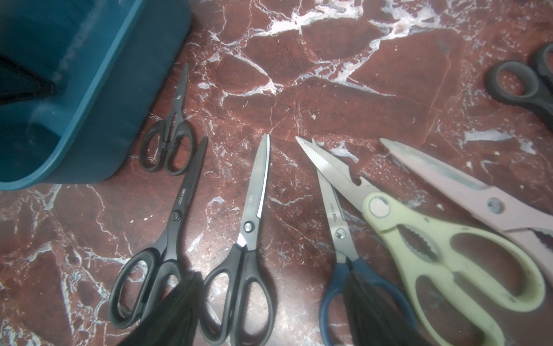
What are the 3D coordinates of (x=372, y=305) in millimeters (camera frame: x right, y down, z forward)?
(37, 46, 71)

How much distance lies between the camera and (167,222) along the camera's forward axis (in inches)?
7.27

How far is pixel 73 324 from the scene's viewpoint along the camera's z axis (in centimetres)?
18.7

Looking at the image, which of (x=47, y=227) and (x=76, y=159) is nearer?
(x=76, y=159)

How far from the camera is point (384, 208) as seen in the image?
0.500 ft

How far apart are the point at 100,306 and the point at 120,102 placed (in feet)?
0.595

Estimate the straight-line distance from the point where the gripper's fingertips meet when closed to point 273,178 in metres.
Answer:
0.096

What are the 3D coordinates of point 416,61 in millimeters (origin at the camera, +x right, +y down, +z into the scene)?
(133, -92, 177)

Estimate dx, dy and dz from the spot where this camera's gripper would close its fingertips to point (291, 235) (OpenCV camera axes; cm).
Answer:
(1.6, 0.3, 7.5)

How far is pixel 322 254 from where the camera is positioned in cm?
16.3

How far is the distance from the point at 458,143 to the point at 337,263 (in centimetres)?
13.6

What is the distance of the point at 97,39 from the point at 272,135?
0.839 feet

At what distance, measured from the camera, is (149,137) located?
205mm

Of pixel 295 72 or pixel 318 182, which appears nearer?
pixel 318 182

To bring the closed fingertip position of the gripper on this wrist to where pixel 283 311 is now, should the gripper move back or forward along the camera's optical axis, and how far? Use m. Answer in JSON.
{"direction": "forward", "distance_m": 0.066}

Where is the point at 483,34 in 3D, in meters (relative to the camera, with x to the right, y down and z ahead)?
(0.188, -0.112, 0.172)

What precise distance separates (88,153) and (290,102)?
0.596ft

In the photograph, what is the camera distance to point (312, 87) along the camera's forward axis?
18.9cm

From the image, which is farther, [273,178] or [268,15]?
[268,15]

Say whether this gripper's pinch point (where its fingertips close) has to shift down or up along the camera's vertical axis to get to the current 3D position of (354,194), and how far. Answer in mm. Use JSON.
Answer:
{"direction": "up", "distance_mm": 32}

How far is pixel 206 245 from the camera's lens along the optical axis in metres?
0.181

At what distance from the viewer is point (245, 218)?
0.570 feet

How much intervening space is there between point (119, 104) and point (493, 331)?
1.065ft

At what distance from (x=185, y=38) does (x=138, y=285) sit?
9.70 inches

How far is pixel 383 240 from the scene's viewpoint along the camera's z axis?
6.21 inches
